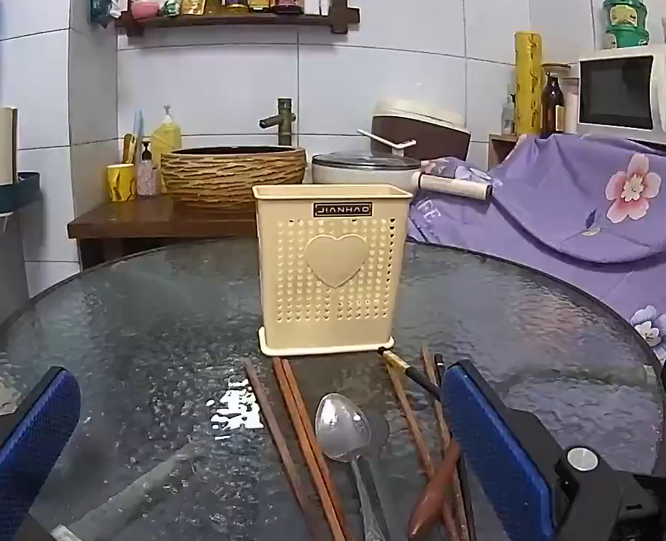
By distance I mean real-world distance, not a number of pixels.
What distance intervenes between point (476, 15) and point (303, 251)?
1.434m

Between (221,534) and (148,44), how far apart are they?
1431 mm

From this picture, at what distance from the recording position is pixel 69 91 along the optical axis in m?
0.889

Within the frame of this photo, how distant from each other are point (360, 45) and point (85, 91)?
0.874m

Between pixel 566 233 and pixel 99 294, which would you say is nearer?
pixel 99 294

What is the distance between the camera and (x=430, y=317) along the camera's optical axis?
532 millimetres

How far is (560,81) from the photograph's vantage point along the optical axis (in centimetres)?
120.0

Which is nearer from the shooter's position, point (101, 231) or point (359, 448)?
point (359, 448)

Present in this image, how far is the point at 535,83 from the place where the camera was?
1293mm

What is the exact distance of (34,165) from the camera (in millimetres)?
921

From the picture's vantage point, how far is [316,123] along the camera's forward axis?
1407 mm

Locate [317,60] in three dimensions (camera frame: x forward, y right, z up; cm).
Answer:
(134.5, -3.3, 67.2)

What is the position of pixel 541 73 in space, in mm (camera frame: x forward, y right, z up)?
(1288, 718, 626)

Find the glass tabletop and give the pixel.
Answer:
(153, 331)

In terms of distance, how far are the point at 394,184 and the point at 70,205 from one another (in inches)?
31.39

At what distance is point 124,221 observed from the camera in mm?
970

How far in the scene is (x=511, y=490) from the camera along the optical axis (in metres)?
0.078

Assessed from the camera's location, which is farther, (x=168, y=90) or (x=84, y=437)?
(x=168, y=90)
